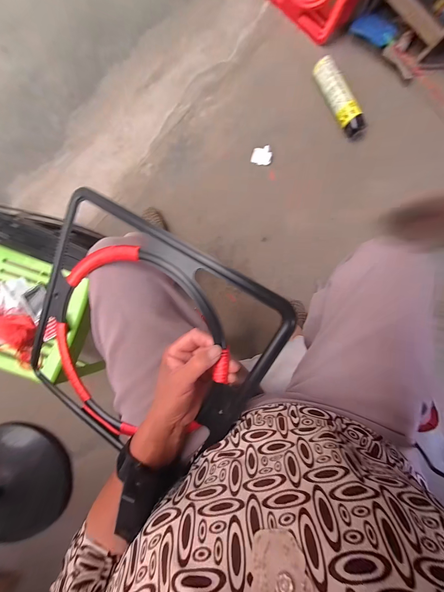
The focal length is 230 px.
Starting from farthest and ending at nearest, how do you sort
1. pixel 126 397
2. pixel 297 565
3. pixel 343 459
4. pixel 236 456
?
pixel 126 397, pixel 236 456, pixel 343 459, pixel 297 565

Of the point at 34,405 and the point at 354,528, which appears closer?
the point at 354,528

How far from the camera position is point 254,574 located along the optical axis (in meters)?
0.167

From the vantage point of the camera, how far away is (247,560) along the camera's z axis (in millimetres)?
174

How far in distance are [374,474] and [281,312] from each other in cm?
18.3

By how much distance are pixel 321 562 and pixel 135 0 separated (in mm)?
1471

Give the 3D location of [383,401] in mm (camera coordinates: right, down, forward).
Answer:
(246, 161, 345)

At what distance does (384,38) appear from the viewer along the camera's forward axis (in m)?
0.793

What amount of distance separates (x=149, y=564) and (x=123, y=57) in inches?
51.76

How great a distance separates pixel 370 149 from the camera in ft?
3.249

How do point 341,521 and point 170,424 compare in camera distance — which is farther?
point 170,424

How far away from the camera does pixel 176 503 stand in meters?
0.225

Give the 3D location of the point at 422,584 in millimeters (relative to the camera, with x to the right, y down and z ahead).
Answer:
(133, 192, 150)

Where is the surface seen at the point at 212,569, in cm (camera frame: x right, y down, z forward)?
(-0.7, 21.0, 17.3)

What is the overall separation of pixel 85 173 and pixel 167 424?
0.941 metres

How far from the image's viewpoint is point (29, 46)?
2.607 feet

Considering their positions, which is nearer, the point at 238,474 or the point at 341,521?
the point at 341,521

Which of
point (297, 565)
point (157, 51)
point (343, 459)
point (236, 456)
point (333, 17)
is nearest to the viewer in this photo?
point (297, 565)

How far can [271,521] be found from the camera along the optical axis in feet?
0.623

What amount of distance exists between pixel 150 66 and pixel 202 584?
128.3 cm

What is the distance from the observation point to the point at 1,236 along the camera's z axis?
49.8 centimetres

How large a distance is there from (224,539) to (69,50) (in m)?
1.367

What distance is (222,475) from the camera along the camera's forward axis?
0.793 ft
